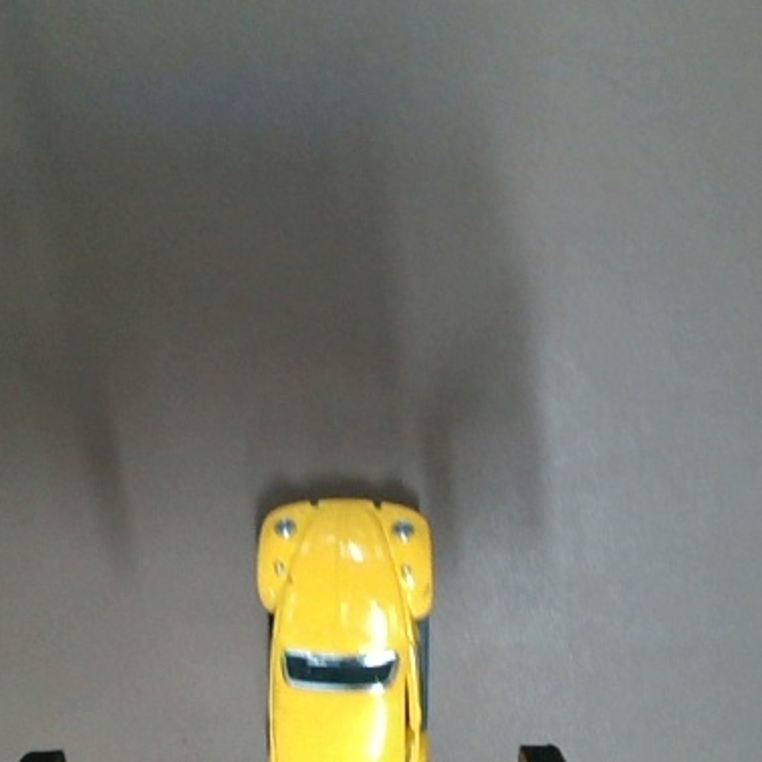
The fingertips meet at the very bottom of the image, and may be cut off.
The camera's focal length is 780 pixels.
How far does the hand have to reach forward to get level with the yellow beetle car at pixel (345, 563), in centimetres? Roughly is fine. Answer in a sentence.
Depth-wise, along the approach, the yellow beetle car at pixel (345, 563) lies in front of the fingers by 3 centimetres.
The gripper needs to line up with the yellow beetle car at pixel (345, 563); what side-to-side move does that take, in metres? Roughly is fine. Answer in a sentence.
The arm's lateral step to align the jaws with the yellow beetle car at pixel (345, 563) is 0.01 metres to the right.
